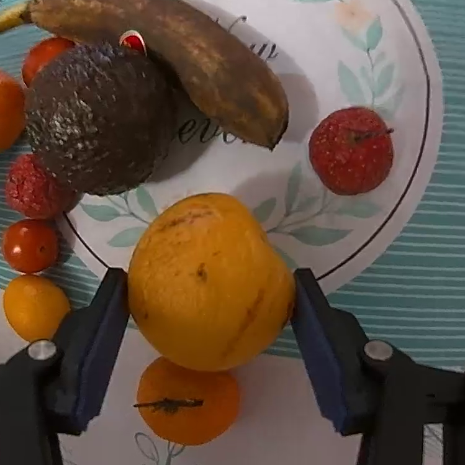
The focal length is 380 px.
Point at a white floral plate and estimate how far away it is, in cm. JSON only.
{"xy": [394, 23], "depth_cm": 14.8}
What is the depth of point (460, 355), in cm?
11.7
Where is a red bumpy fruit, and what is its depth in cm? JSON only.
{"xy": [351, 151], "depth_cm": 12.2}
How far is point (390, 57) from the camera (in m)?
0.146
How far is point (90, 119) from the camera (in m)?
0.125
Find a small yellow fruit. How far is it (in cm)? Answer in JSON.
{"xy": [35, 306], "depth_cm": 15.1}
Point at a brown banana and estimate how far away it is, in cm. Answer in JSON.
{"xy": [170, 43], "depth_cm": 14.1}
